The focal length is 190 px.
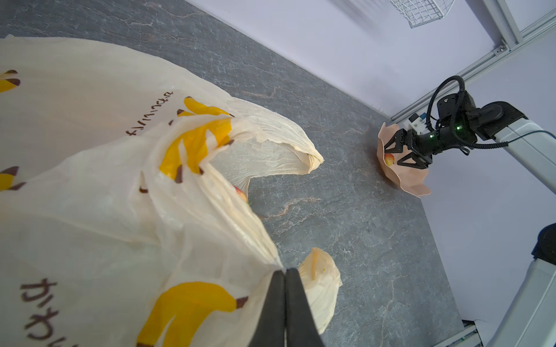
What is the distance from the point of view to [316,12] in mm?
523

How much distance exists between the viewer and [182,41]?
40.6 centimetres

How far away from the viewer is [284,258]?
0.34 meters

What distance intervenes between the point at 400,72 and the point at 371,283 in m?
0.67

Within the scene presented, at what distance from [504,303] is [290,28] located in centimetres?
95.5

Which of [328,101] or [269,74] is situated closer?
[269,74]

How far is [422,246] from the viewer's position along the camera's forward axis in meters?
0.61

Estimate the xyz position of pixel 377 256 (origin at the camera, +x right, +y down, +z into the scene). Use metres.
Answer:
(0.236, 0.197, 0.478)

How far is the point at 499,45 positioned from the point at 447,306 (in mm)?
775

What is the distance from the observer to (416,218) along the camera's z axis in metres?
0.66

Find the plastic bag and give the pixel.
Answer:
[90, 151]

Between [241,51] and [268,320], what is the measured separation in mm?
548

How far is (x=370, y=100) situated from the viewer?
798mm

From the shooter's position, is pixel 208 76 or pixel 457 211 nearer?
pixel 208 76

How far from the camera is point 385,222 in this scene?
0.55 meters

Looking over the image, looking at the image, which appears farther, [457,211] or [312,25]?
[457,211]

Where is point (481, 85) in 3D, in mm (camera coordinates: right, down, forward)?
(684, -273, 665)

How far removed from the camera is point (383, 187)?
0.61 metres
